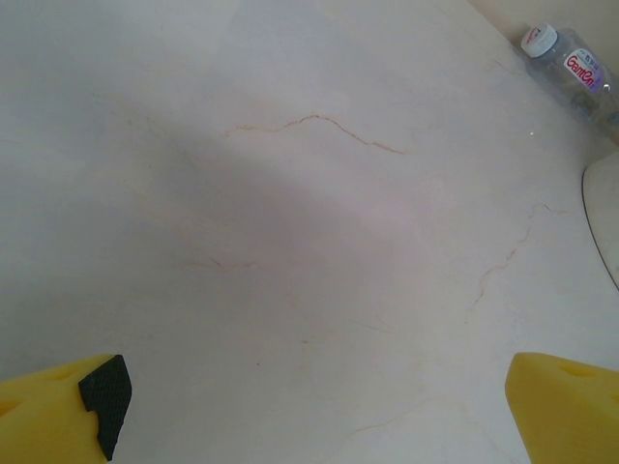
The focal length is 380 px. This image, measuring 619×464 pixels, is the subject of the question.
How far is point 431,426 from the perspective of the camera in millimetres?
190

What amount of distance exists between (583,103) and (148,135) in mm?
528

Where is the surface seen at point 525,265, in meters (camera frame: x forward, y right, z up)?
(0.295, 0.169, -0.027)

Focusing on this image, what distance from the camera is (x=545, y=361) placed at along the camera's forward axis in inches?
3.23

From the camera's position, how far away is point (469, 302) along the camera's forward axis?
24.1cm

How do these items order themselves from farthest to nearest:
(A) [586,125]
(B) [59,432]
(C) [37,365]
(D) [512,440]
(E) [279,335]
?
1. (A) [586,125]
2. (D) [512,440]
3. (E) [279,335]
4. (C) [37,365]
5. (B) [59,432]

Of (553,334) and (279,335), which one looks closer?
(279,335)

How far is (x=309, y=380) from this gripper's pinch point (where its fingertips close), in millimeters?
75

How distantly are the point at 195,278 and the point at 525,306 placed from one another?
0.240m

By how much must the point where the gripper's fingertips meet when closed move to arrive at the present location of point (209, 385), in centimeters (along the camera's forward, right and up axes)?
(4.6, -3.9, -2.2)

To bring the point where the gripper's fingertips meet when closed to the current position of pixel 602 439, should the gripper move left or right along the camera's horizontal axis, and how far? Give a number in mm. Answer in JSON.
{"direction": "right", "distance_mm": 47}

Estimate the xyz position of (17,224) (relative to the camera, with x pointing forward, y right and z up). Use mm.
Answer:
(124, -96, 2)

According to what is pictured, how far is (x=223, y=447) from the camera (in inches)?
5.32

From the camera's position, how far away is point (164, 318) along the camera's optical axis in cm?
13.9

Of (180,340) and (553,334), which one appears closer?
(180,340)

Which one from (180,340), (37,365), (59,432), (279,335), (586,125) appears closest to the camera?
(59,432)

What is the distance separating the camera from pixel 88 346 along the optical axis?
0.404ft

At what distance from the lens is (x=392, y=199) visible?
0.234m

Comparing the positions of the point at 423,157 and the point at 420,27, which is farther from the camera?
the point at 420,27

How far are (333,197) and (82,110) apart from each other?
0.121m

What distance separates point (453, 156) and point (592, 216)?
0.222 meters

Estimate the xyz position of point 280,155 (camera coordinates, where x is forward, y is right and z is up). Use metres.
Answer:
(0.197, -0.016, 0.039)

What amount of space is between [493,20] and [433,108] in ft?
0.763

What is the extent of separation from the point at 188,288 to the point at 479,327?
182 mm

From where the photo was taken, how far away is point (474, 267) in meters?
0.257

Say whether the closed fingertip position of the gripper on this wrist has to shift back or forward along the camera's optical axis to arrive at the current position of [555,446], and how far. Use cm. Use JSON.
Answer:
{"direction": "back", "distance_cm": 1.8}

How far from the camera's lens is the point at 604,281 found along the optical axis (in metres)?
0.366
